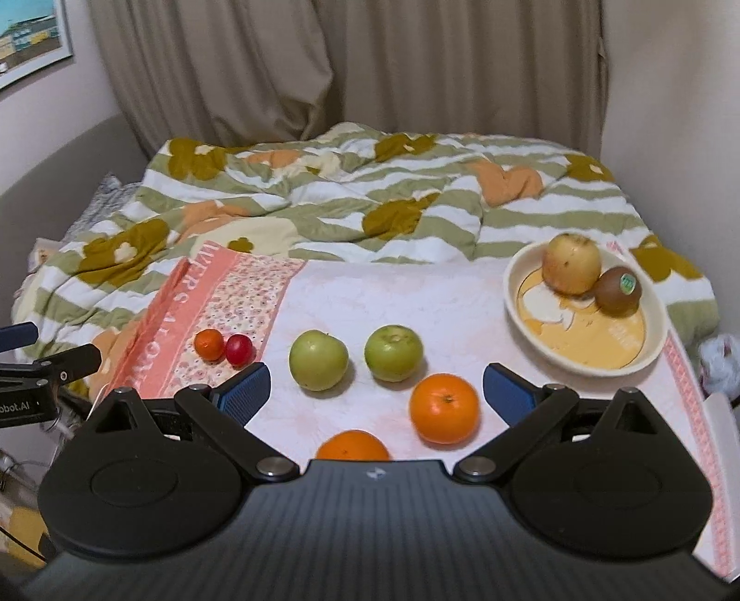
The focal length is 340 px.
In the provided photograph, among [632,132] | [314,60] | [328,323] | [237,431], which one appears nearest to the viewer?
[237,431]

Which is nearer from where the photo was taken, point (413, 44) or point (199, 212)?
point (199, 212)

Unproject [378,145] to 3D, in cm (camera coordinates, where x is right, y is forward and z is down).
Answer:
(1.6, 111.8, -47.4)

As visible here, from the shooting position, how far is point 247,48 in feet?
3.41

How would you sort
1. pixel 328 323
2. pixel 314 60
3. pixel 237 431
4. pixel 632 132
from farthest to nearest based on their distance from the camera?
1. pixel 314 60
2. pixel 632 132
3. pixel 328 323
4. pixel 237 431

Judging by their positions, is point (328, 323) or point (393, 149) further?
point (393, 149)

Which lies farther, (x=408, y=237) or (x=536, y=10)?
(x=536, y=10)

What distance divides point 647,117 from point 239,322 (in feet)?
4.05

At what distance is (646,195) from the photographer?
84.5cm

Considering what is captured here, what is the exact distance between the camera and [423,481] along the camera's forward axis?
0.171 feet

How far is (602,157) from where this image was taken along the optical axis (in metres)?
1.11

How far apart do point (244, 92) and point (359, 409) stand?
133.0 centimetres

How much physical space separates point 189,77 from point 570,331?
1.58 metres

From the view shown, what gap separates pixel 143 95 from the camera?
1155 mm

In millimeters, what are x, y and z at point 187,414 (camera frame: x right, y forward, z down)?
(-46, 72, 32)

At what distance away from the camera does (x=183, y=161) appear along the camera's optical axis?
0.98 metres

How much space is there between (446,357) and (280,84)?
1229 millimetres

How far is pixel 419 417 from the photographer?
24.9cm

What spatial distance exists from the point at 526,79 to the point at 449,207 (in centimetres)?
85.2

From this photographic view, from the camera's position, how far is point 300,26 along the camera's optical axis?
3.174 ft

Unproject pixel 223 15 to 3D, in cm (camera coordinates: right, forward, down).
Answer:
(-57.4, 92.1, -102.9)

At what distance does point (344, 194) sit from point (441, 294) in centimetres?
59.0

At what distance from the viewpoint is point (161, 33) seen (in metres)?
0.96
